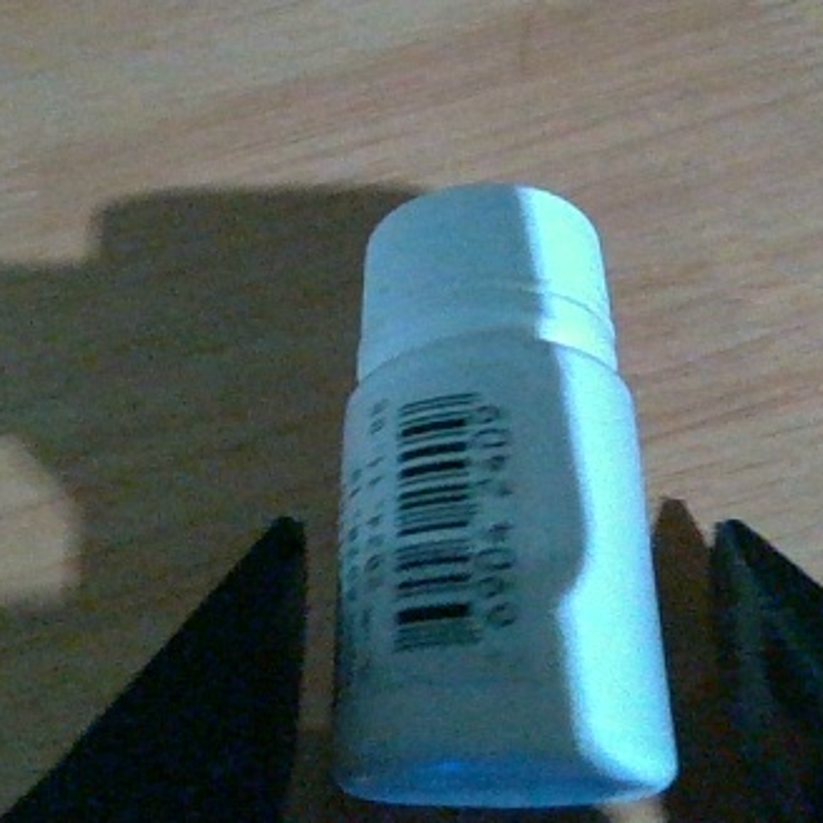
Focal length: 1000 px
I'm about to grab the medicine bottle. How wide is it?
=> 0.028 m
The medicine bottle length?
=> 0.058 m
What's the range from the camera to the medicine bottle?
=> 0.084 m
